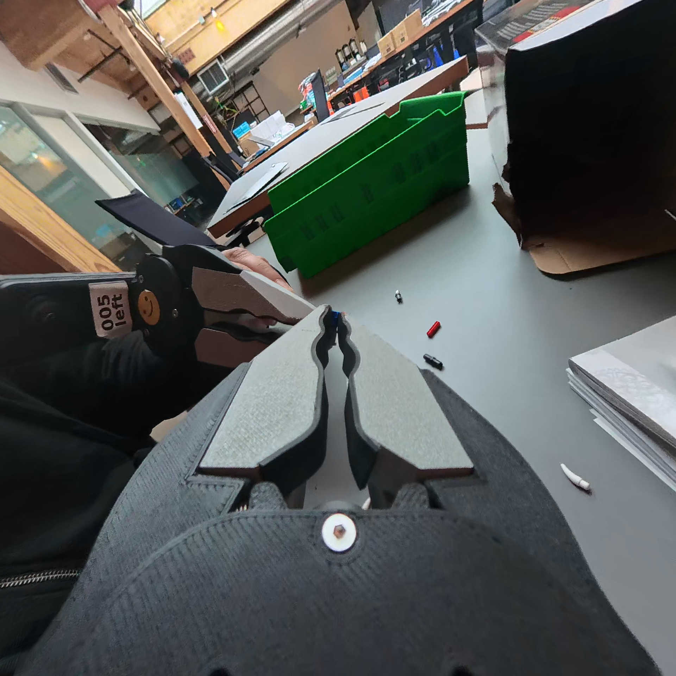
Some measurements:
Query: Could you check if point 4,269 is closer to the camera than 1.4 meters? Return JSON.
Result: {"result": true}
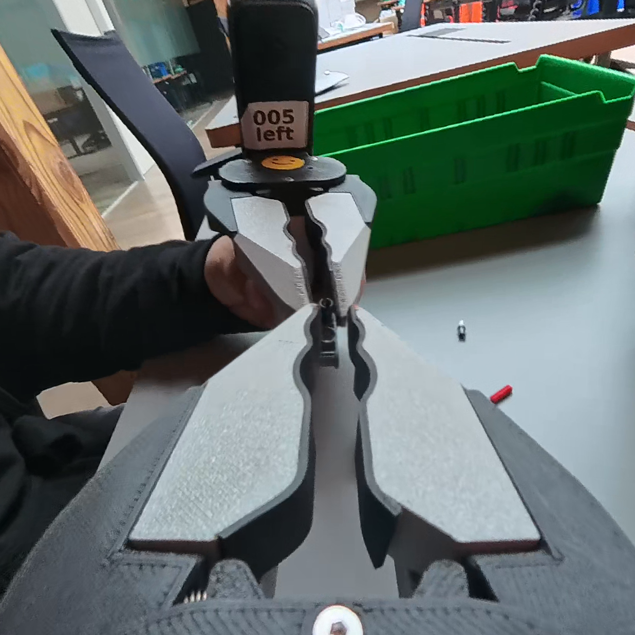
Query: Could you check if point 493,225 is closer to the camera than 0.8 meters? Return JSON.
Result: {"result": true}
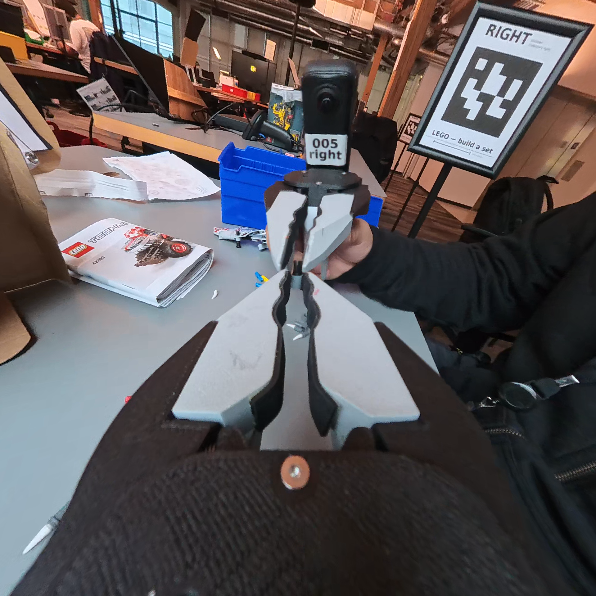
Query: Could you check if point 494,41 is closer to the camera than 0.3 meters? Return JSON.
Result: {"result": false}
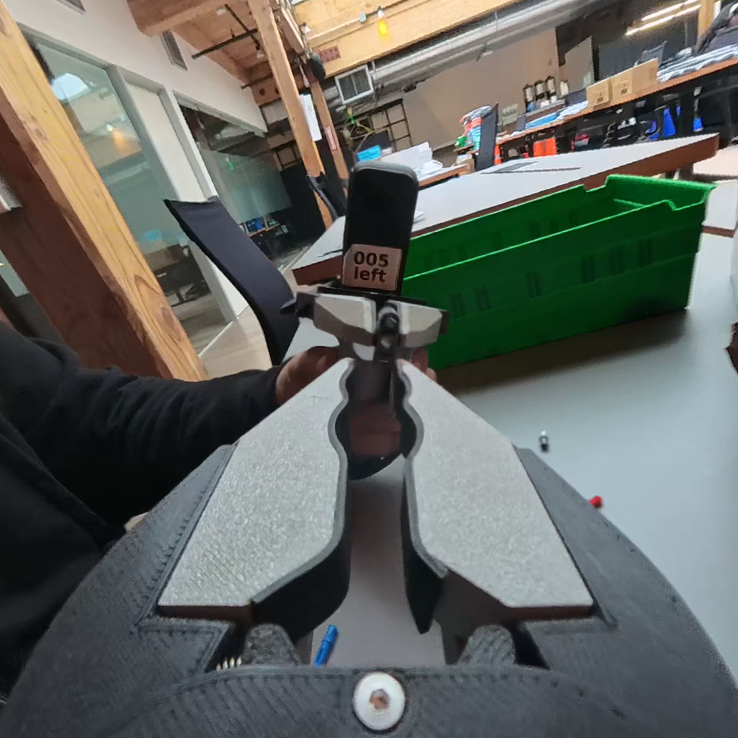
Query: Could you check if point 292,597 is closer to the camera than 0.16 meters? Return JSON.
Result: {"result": true}
